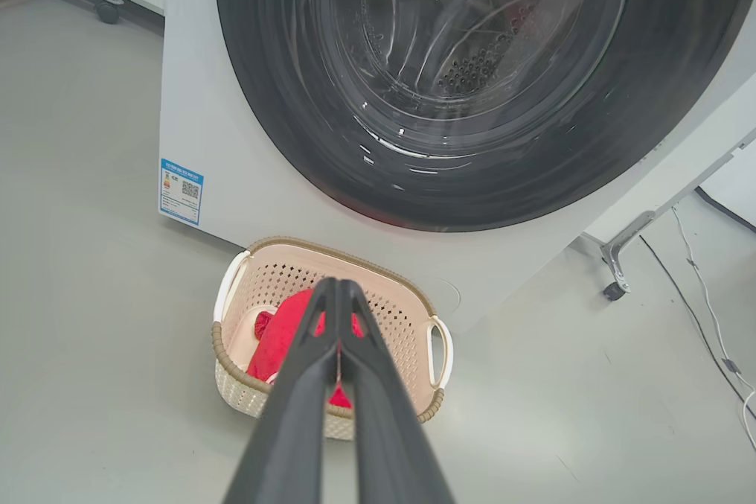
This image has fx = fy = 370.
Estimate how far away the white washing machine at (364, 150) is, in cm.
43.6
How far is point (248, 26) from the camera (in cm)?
35.5
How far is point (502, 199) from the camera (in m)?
0.41
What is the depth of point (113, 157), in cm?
64.8
